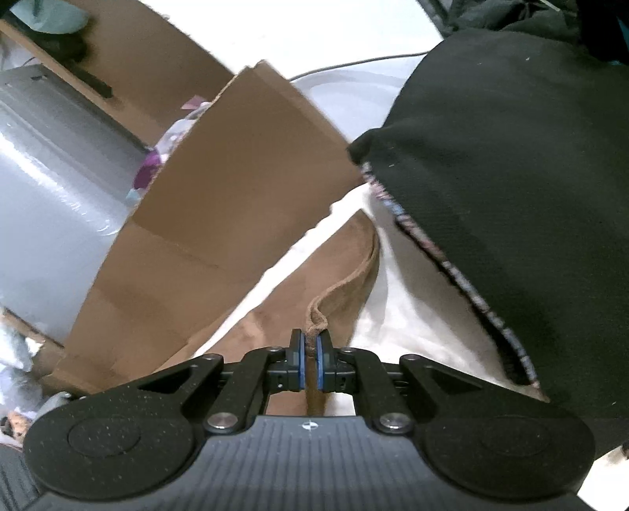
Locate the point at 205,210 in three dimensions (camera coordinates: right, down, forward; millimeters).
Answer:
(-129, -70, 315)

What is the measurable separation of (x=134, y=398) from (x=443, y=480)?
0.238 feet

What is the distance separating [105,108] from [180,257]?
45.5 centimetres

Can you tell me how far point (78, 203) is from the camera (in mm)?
340

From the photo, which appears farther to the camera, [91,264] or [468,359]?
[91,264]

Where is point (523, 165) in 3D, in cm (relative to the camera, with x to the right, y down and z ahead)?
(10.3, -5.3, 11.2)

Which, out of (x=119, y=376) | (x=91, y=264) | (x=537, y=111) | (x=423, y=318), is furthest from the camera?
(x=119, y=376)

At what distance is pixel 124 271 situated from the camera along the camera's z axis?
0.38 m

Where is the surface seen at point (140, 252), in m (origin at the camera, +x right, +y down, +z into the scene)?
(-0.249, -0.026, 0.358)

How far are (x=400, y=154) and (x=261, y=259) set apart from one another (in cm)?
25.0

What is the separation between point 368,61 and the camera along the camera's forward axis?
253 mm

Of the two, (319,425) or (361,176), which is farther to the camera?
(361,176)

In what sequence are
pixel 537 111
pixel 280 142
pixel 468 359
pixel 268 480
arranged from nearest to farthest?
pixel 268 480
pixel 537 111
pixel 468 359
pixel 280 142

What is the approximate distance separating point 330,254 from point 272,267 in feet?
0.45

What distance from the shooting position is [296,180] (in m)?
0.30

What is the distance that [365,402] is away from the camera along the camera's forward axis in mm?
67

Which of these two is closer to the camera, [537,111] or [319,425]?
[319,425]

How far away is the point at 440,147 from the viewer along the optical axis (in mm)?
151

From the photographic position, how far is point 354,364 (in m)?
0.09

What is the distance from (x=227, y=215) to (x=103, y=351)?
467mm

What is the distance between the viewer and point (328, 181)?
31.2cm

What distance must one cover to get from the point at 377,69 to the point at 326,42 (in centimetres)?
6.3

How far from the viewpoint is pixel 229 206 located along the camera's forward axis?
31.6cm
